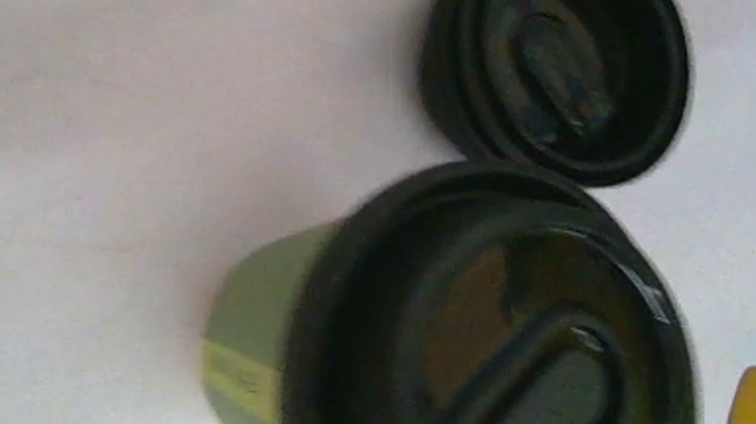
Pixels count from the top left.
- In a straight line, how far is the black lid @ (555, 54) from the fingertips?
- Approximately 7.9 in
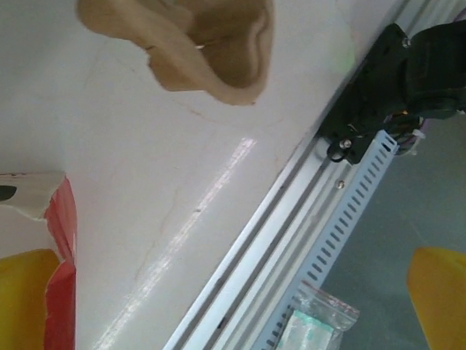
- In a straight line, how far is the brown cardboard cup carrier @ (206, 40) from the fingertips?
- Approximately 5.6 in
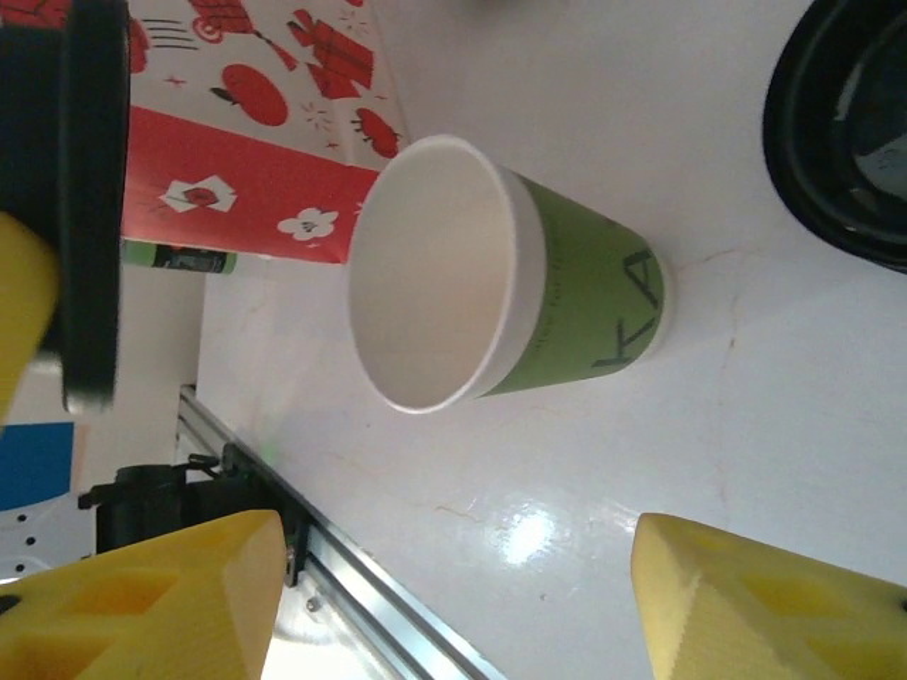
- In a straight line, how far is the black lid @ (836, 106) from the fingertips?
- Approximately 6.3 in
